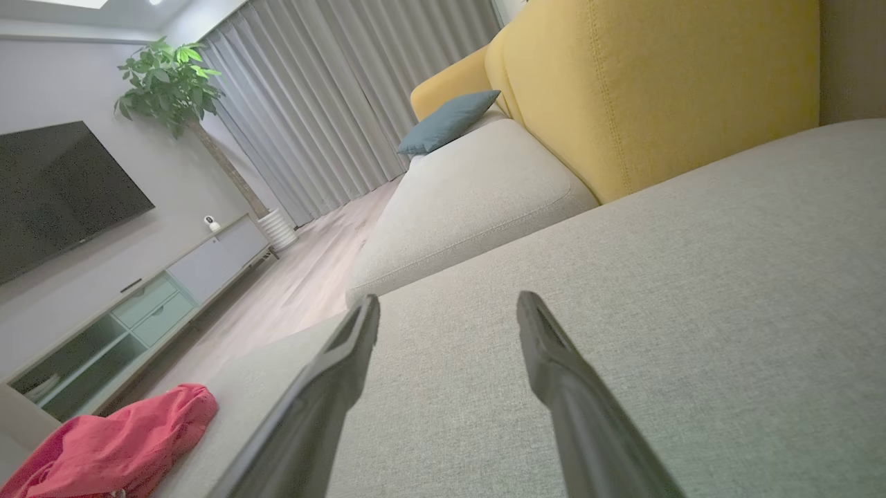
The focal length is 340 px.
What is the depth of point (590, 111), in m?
0.518
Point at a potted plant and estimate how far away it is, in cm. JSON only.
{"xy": [174, 95], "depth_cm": 279.0}
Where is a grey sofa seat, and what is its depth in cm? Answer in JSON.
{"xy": [709, 282], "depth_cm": 24.8}
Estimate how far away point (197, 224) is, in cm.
289.0
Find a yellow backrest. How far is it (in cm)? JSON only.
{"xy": [651, 85], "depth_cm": 45.0}
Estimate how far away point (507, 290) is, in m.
0.359
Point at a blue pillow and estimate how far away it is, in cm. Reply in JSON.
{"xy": [444, 125], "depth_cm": 162.7}
